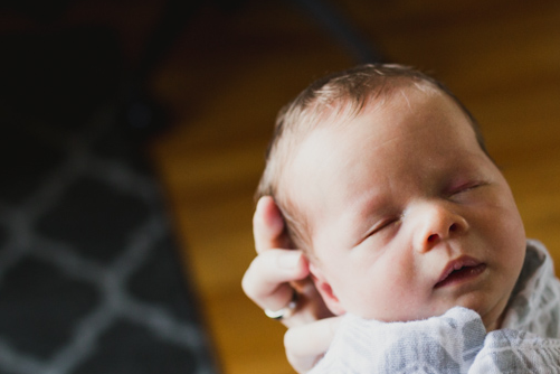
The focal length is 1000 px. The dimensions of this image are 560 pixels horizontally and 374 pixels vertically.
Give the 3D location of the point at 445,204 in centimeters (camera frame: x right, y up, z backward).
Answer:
(8, -1, -49)

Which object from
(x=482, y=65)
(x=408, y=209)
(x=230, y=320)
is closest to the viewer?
(x=408, y=209)

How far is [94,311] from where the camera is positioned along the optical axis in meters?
1.68

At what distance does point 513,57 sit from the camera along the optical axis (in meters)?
2.02

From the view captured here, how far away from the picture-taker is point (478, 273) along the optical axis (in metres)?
0.51

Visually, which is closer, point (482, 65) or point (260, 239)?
point (260, 239)

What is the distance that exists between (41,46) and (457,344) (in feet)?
5.86

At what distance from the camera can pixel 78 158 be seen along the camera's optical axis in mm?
1923

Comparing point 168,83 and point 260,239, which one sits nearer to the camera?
point 260,239

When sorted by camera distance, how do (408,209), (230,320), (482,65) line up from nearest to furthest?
(408,209) → (230,320) → (482,65)

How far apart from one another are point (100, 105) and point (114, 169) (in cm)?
18

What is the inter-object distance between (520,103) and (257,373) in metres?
0.77

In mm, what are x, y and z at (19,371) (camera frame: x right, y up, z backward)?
(-404, -288, -1608)

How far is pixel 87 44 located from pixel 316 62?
495mm

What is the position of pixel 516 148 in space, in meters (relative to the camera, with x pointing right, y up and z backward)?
(0.44, 0.07, -1.81)

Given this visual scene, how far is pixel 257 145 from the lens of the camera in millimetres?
1901

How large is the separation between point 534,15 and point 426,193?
175cm

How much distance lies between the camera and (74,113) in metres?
2.00

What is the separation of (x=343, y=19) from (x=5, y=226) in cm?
71

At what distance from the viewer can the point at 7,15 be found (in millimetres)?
2204

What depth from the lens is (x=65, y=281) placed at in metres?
1.73

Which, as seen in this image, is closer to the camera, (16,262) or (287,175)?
(287,175)

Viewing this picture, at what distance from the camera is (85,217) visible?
5.99 feet
